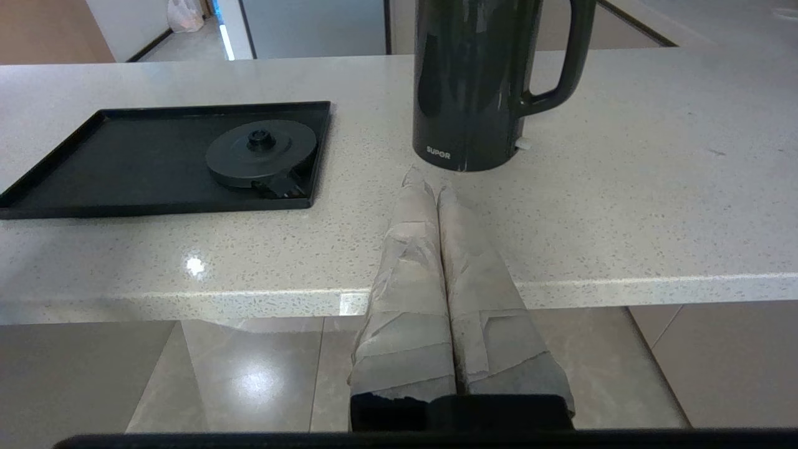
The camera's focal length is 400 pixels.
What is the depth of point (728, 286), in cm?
37.7
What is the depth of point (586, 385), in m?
1.175
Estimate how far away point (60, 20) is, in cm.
225.1
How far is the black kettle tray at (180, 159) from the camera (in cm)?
47.0
